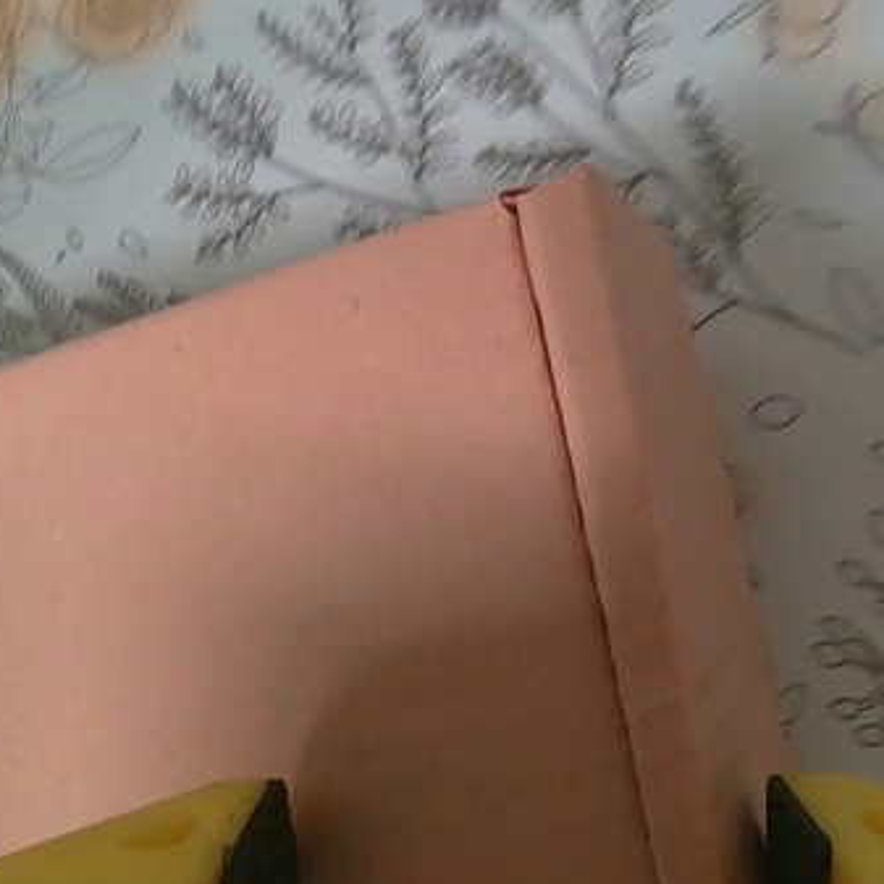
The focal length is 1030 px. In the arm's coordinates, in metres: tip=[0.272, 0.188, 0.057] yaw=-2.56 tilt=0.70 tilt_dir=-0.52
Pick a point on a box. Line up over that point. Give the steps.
Box: pixel (192, 515)
Going straight down, the gripper lands at: (526, 825)
Gap right in the picture ≈ -0.028 m
Gap up in the picture ≈ 0.029 m
Picture right, in the arm's axes = (cos(yaw), sin(yaw)) = (cos(-2.56), sin(-2.56)) = (-0.836, -0.549)
Picture up, in the arm's axes = (-sin(yaw), cos(yaw)) = (0.549, -0.836)
Move = gap right × picture right + gap up × picture up = -0.028 × (-0.836, -0.549) + 0.029 × (0.549, -0.836) = (0.039, -0.009) m
Goal = tip + move = (0.272, 0.188) + (0.039, -0.009) = (0.311, 0.179) m
Distance to move = √(0.039² + (-0.009)²) = 0.040 m
Lined up already (within 0.02 m)? 0.040 ≥ 0.02, so no
